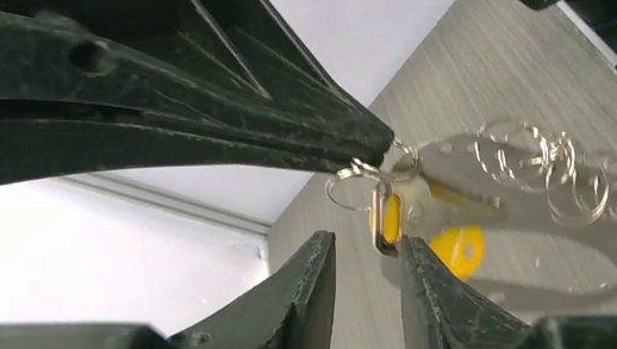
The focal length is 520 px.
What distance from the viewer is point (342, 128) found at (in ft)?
0.47

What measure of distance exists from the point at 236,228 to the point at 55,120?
3.236ft

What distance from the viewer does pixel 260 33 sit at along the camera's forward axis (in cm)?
17.2

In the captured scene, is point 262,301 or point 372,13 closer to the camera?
point 262,301

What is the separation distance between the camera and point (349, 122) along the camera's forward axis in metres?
0.15

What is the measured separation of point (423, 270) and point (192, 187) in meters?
0.98

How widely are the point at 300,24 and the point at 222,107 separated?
2.348ft

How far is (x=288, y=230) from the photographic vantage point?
3.392 feet

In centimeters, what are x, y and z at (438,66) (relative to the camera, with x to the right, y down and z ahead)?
(19.8, -16.4, 76.4)

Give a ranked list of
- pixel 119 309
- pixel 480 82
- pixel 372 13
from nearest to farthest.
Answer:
1. pixel 480 82
2. pixel 372 13
3. pixel 119 309

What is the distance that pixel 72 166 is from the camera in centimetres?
14.8

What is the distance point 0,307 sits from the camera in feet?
2.58

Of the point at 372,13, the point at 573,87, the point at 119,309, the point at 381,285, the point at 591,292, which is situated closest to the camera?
the point at 591,292

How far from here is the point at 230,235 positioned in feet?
3.63

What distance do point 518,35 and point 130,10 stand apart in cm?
59.2

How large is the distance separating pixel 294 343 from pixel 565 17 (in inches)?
24.45

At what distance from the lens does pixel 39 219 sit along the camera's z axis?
90.7cm

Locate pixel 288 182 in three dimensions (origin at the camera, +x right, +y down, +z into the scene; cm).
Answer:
(-3.6, 1.7, 105.4)

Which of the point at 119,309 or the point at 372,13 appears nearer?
the point at 372,13

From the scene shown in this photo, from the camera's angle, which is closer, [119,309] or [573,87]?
[573,87]

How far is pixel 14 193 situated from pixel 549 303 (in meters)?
0.85

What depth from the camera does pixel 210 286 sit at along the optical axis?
991mm

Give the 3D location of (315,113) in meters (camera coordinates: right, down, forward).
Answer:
(0.002, -0.017, 0.145)
